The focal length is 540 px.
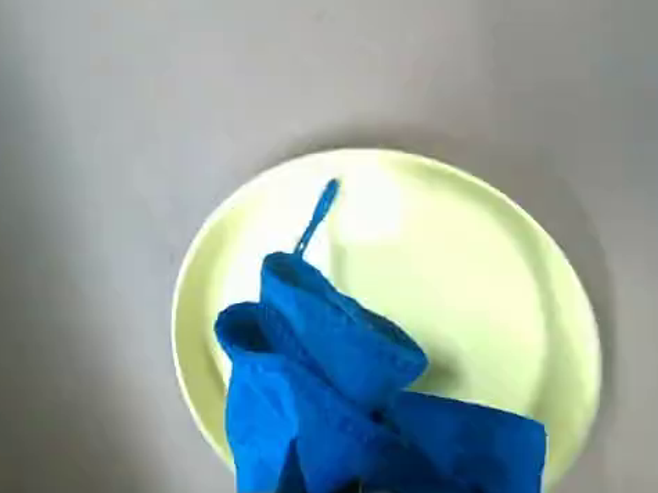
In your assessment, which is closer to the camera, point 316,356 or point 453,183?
point 316,356

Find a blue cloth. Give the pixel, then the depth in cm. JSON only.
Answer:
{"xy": [356, 413], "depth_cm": 13.3}

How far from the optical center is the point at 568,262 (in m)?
0.21

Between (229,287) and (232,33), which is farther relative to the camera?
(229,287)

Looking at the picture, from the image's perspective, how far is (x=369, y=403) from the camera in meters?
0.14

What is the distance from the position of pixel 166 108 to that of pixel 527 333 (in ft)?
0.63

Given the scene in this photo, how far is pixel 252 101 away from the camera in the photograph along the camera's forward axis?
24.0cm

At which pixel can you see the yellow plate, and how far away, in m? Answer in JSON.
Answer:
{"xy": [486, 277], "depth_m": 0.230}

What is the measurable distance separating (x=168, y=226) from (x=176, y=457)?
137 mm

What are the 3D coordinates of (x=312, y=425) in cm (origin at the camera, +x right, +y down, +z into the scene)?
(-0.4, 4.4, 13.0)

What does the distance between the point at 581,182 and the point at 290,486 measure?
6.57 inches

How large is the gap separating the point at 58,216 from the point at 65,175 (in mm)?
23

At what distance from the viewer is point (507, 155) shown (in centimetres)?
21.8

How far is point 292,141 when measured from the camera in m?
0.24

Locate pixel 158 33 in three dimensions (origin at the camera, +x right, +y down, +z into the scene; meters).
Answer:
(-0.074, -0.092, 0.243)

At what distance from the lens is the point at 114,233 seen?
27.6cm

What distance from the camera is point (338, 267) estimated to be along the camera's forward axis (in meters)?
0.25

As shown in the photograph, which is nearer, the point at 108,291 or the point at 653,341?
the point at 653,341

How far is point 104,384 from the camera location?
0.30 metres
